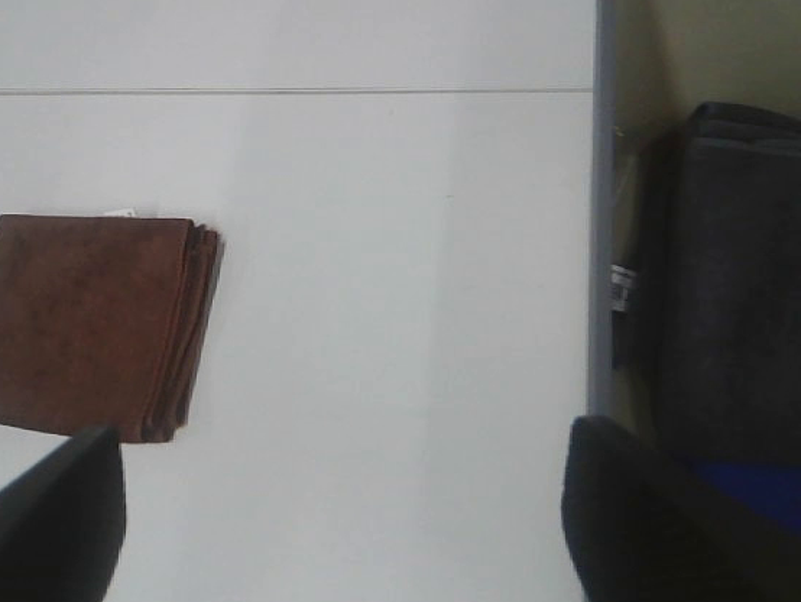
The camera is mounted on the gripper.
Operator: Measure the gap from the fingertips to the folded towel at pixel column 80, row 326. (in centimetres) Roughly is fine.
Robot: approximately 40 centimetres
